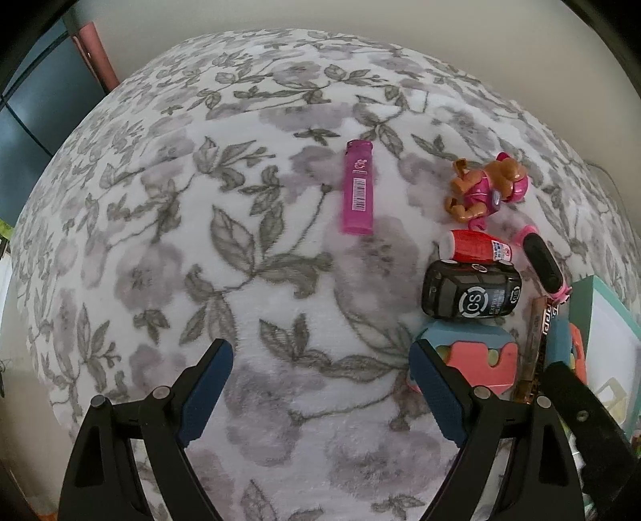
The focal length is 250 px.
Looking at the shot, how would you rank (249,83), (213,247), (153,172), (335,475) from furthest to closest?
(249,83), (153,172), (213,247), (335,475)

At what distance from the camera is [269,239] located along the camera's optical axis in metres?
0.157

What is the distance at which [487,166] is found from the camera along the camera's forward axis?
0.466ft

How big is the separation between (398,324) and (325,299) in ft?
0.151

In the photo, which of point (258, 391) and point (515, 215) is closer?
point (258, 391)

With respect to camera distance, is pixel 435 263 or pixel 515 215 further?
pixel 515 215

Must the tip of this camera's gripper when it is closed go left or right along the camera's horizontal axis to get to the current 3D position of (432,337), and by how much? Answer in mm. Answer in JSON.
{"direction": "right", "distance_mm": 60}

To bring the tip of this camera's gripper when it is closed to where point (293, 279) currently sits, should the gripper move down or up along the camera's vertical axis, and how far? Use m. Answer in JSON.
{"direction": "up", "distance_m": 0.033}

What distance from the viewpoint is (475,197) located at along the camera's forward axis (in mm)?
142

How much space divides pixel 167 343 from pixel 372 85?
313 millimetres

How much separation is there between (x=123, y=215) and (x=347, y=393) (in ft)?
0.776

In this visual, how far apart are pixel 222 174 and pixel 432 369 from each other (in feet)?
0.627

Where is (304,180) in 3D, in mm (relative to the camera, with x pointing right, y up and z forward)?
(-11, 69, 170)

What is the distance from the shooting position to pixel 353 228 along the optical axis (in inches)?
5.93

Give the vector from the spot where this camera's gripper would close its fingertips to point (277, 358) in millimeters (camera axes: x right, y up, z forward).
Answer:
(-24, -13, 5)

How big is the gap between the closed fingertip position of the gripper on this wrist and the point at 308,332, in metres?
0.011

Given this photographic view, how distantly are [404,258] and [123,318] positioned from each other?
8.23 inches

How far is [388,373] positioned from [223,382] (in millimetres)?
90

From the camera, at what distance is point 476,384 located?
10.5 centimetres

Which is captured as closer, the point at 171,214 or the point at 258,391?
the point at 258,391

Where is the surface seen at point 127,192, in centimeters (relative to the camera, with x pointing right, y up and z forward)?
(-18.9, 8.2, 17.8)

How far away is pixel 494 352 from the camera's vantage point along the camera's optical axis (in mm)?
112

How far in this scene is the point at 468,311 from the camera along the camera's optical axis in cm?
11.3

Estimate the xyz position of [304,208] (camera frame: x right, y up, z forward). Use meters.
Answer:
(-0.010, 0.046, 0.163)

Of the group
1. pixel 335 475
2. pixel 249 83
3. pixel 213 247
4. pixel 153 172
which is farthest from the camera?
pixel 249 83

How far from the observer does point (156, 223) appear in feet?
0.539

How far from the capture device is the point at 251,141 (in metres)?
0.181
